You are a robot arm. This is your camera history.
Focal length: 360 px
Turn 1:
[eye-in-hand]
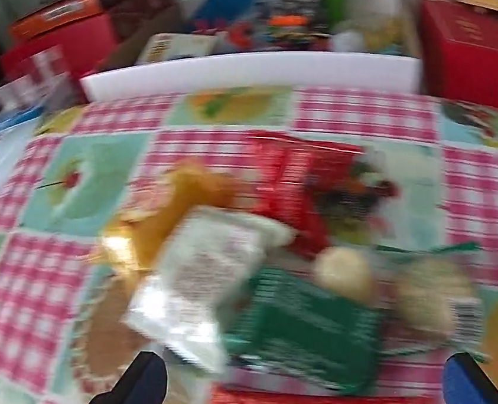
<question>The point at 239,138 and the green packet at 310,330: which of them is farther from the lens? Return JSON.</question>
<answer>{"answer": "point at 239,138"}</answer>
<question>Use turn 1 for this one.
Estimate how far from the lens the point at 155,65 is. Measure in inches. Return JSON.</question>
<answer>{"answer_in": 15.6}</answer>
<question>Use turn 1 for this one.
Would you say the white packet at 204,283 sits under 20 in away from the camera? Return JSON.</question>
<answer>{"answer": true}</answer>
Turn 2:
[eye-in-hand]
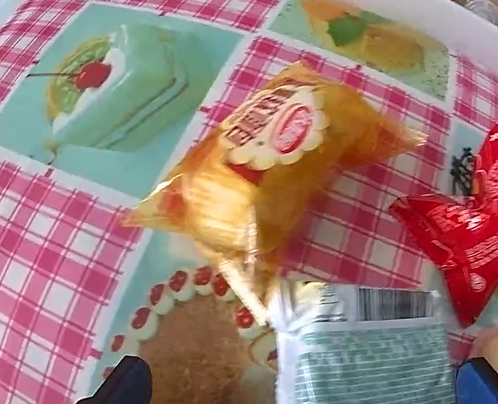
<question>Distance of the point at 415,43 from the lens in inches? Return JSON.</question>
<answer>{"answer_in": 8.1}</answer>
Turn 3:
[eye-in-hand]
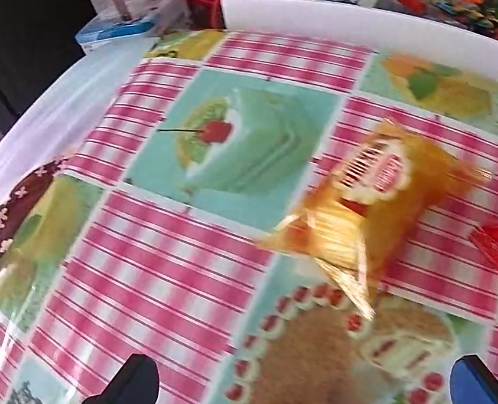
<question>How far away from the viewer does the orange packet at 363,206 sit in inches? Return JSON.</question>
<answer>{"answer_in": 6.1}</answer>
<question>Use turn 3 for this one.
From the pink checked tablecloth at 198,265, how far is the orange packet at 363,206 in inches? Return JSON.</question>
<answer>{"answer_in": 3.8}</answer>
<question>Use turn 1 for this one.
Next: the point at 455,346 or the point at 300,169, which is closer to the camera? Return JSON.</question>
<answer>{"answer": "point at 455,346"}</answer>
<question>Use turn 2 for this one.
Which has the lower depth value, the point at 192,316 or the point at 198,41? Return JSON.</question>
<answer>{"answer": "point at 192,316"}</answer>
